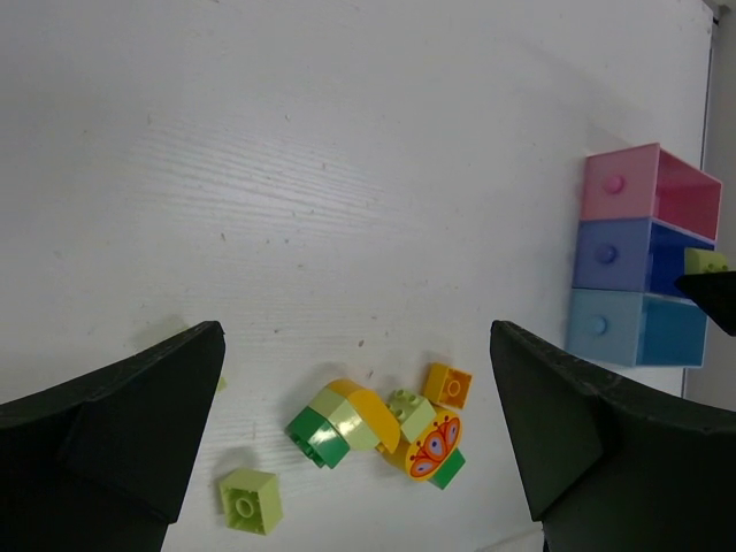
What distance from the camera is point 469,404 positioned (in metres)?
0.419

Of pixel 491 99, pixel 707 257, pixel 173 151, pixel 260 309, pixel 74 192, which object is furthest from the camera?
pixel 707 257

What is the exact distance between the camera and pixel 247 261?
0.299 m

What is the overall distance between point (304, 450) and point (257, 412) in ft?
0.135

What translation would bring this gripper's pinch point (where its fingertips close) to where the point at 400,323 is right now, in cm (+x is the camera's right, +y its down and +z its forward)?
(3.0, 1.8, 22.1)

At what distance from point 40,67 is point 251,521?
286 mm

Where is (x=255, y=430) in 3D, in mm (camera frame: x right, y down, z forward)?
(-79, 102, 308)

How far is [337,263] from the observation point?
1.101 feet

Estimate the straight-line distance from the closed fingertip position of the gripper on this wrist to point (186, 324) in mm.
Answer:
171

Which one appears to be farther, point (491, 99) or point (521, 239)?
point (521, 239)

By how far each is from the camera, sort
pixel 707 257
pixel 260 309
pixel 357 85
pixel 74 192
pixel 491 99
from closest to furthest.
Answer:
pixel 74 192 < pixel 260 309 < pixel 357 85 < pixel 491 99 < pixel 707 257

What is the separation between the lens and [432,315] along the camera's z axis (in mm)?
389

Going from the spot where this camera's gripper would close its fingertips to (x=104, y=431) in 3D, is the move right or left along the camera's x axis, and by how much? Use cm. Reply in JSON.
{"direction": "left", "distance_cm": 4.6}

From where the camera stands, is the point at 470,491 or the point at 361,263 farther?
the point at 470,491

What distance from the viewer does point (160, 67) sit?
0.867 ft

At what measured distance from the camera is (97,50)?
247mm

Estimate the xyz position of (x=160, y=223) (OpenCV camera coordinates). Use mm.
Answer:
(-127, -35, 269)

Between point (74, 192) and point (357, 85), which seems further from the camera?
point (357, 85)

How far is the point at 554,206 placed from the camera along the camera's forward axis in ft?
1.554

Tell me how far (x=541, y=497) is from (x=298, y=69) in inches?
11.81

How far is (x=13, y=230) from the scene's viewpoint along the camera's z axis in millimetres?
231

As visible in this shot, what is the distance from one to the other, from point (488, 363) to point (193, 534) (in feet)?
0.920

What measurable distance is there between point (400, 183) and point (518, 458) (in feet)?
0.893

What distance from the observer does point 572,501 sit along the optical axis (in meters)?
0.091

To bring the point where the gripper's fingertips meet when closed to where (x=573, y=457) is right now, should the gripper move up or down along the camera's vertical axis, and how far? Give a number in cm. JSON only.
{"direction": "down", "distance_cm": 1.9}

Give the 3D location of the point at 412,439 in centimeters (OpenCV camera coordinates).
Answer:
(3.1, 12.0, 34.3)

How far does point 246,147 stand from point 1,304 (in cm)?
16.1
